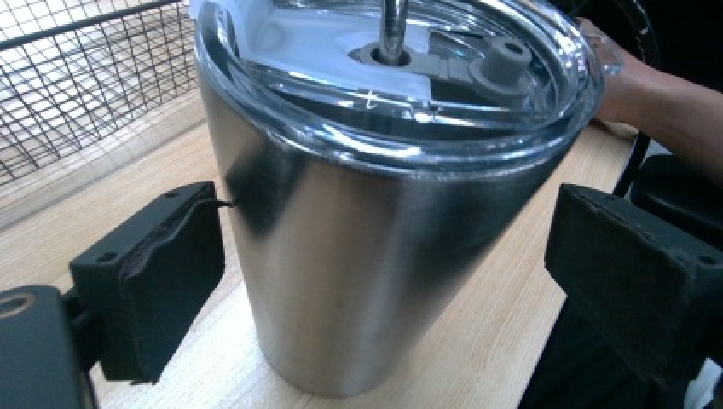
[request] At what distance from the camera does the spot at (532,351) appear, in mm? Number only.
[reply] 219
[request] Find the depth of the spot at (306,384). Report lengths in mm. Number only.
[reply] 175
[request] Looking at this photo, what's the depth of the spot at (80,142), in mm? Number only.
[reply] 275
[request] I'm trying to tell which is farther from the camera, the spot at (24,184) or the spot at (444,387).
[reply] spot at (24,184)
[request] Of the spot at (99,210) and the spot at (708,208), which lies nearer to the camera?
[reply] spot at (99,210)
